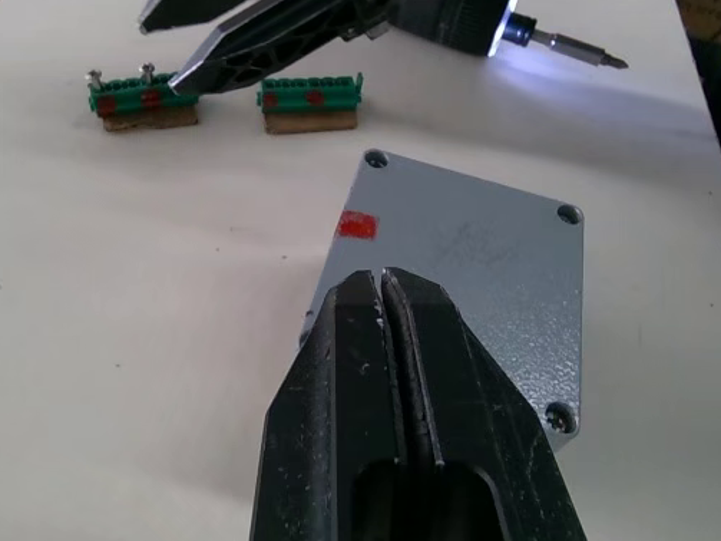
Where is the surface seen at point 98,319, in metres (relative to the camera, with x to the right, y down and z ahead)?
(-0.094, 0.017, 0.197)

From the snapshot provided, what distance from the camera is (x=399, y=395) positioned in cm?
6.9

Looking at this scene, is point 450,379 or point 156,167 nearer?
point 450,379

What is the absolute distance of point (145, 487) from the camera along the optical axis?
0.170 metres

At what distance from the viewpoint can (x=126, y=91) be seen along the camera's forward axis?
0.239 m

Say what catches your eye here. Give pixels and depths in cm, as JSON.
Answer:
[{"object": "lid", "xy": [469, 274], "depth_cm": 16.4}, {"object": "electric screwdriver", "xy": [469, 15], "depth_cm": 28.9}]

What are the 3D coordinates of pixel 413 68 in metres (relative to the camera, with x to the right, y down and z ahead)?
(0.028, -0.108, 0.300)

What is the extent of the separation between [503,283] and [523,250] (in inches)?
0.59

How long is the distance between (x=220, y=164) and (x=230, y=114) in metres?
0.033

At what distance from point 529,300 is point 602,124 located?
0.179 metres

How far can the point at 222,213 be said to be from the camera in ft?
0.758

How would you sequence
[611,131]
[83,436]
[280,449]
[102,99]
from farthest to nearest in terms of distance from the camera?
[611,131] → [102,99] → [83,436] → [280,449]

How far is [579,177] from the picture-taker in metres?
0.275

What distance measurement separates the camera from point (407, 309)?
0.077 meters

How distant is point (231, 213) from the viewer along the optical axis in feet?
0.760

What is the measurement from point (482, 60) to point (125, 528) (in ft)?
0.912

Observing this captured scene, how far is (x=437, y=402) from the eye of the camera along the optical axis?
0.064m

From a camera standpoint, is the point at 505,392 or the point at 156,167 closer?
the point at 505,392
